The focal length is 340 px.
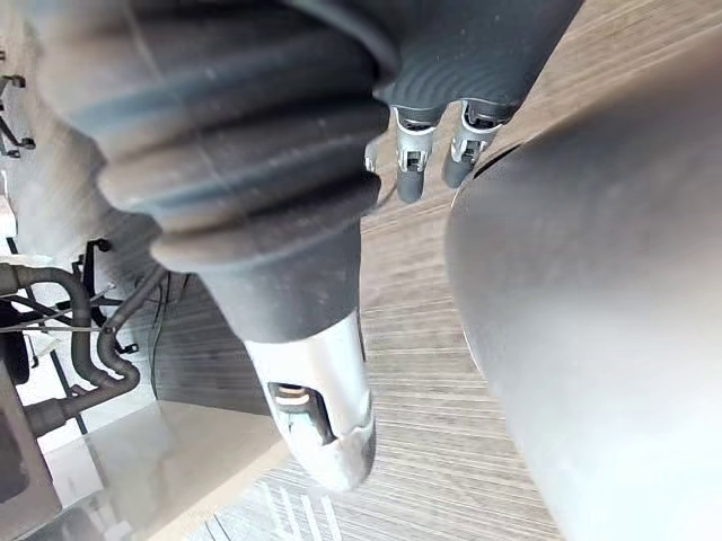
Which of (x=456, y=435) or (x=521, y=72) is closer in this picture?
(x=521, y=72)

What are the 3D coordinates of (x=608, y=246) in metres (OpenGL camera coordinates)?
(0.056, 0.008, -0.075)

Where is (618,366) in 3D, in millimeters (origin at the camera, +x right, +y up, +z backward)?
(56, -17, -71)

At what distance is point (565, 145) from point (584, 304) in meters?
0.05

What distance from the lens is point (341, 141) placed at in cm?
4.7

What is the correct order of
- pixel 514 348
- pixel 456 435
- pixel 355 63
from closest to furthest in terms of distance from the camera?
pixel 355 63 → pixel 514 348 → pixel 456 435

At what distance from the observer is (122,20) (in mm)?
37

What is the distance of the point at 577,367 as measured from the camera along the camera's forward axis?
79 mm

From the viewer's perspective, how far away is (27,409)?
0.83m

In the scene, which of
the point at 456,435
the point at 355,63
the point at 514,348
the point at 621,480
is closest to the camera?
the point at 355,63

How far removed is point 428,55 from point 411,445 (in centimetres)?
75.9

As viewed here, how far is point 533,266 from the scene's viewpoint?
0.302 ft

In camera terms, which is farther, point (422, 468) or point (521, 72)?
point (422, 468)

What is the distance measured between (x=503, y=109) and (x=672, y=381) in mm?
91

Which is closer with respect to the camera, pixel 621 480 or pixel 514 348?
pixel 621 480

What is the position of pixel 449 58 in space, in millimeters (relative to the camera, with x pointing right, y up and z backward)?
(26, 60, -90)

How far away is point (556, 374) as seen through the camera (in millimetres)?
84

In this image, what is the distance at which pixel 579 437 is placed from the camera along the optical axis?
0.08 m

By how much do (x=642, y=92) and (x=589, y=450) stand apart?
99 millimetres

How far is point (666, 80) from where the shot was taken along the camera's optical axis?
3.70 inches

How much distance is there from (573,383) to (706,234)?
4.0cm

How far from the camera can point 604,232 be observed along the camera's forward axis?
0.08m

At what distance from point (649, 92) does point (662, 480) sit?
9.9 centimetres
